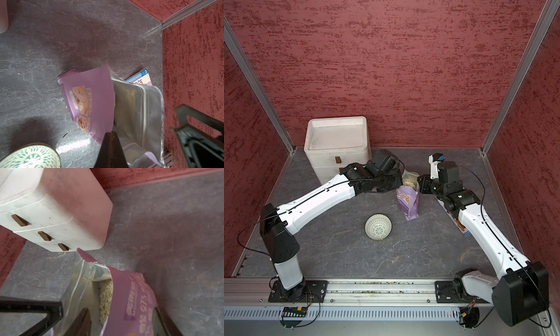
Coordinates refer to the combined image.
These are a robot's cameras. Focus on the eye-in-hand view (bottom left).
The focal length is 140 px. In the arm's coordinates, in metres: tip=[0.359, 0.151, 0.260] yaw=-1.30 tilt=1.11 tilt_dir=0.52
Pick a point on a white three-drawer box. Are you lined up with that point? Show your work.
White three-drawer box: at (54, 201)
Spot straight below the gripper: (175, 328)
Offset right in the picture ≈ -0.175 m
Offset up in the picture ≈ 0.213 m
Picture right, in the arm's axes = (cos(yaw), sin(yaw)) = (cos(-1.30), sin(-1.30)) = (0.267, -0.964)
Picture up, in the arm's axes = (-sin(yaw), cos(yaw)) = (0.964, 0.267)
Move = offset right × picture right + offset up × picture up = -0.175 × (0.267, -0.964) + 0.213 × (0.964, 0.267) = (0.159, 0.226) m
New position = tip + move = (0.359, 0.151) + (0.159, 0.226) = (0.518, 0.377) m
Distance to move = √(0.159² + 0.226²) = 0.276 m
Lined up (within 0.02 m)? 0.276 ≥ 0.02, so no
